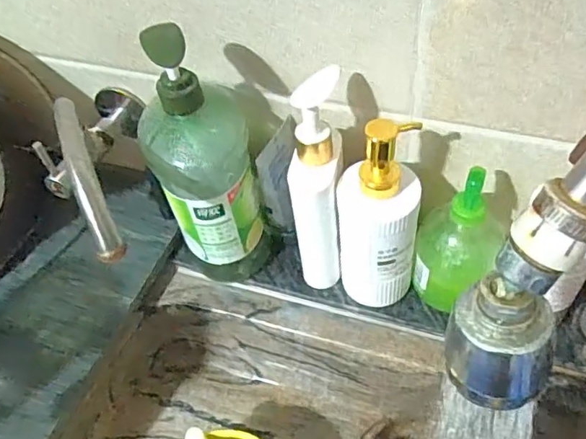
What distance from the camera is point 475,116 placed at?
469 mm

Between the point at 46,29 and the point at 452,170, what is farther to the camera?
the point at 46,29

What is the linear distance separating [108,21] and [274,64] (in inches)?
6.61

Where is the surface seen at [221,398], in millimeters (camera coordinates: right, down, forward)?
(-83, 208, 649)

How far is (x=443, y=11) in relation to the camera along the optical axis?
1.349ft

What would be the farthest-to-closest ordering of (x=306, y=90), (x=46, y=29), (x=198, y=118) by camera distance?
(x=46, y=29) > (x=198, y=118) > (x=306, y=90)

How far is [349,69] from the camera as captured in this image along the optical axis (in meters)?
0.481

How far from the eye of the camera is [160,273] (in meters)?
0.630

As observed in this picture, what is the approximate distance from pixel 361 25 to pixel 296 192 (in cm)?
14.8

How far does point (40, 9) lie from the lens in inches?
22.57

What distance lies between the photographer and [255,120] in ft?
1.867

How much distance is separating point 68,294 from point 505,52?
48.6cm

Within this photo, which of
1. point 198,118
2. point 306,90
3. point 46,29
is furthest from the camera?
point 46,29

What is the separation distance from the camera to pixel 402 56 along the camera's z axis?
0.454 metres

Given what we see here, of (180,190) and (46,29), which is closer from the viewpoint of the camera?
(180,190)

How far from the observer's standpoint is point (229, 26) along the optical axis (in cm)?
49.9

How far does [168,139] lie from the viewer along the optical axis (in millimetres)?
473

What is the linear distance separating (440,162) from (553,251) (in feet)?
1.057

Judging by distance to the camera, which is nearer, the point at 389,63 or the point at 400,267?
the point at 389,63

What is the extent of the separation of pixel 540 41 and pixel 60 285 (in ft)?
1.707

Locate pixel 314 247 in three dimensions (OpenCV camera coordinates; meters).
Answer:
(0.021, 0.028, 0.544)

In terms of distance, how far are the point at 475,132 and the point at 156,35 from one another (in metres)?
0.277

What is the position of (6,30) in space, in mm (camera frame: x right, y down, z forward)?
(-312, -207, 630)
